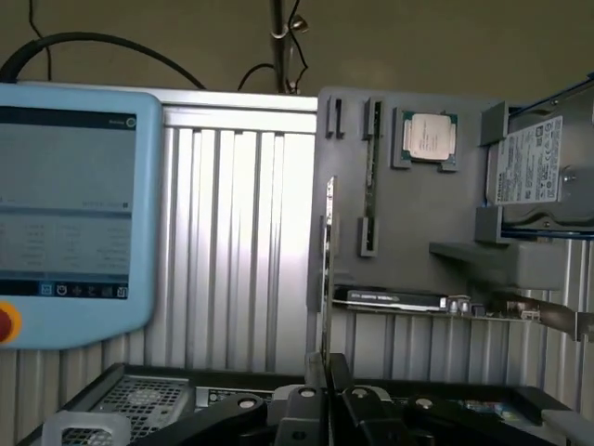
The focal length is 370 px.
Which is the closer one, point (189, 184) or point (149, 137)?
point (149, 137)

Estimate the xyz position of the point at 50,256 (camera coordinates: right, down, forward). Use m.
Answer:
(-0.216, 0.026, 0.317)

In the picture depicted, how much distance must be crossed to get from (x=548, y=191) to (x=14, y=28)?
156.4cm

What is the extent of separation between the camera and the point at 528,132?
0.959 feet

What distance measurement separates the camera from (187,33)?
121.4 centimetres

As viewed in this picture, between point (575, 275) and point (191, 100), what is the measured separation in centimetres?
42.6

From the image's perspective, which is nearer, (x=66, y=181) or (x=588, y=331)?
(x=588, y=331)

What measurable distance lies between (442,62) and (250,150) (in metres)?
1.145

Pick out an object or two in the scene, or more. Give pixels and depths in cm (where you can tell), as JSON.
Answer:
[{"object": "grey parts holder", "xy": [418, 214], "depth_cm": 35.6}, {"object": "flat expansion card", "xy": [390, 299], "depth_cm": 28.2}, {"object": "teach pendant", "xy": [65, 214], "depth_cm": 31.9}, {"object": "hard drive", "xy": [538, 167], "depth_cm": 27.9}, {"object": "ram", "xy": [327, 269]}, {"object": "processor", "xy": [427, 138], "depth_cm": 34.0}]

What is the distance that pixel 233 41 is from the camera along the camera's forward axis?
48.05 inches

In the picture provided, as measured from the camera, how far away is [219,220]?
1.170 feet

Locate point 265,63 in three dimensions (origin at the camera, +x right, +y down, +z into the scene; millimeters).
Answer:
(-101, -545, 1212)

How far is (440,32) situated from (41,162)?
1.317 metres

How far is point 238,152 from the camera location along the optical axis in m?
0.357

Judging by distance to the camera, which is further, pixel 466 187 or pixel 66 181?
pixel 466 187

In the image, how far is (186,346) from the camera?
0.355m

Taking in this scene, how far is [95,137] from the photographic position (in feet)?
1.049

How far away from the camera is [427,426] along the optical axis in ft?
0.294
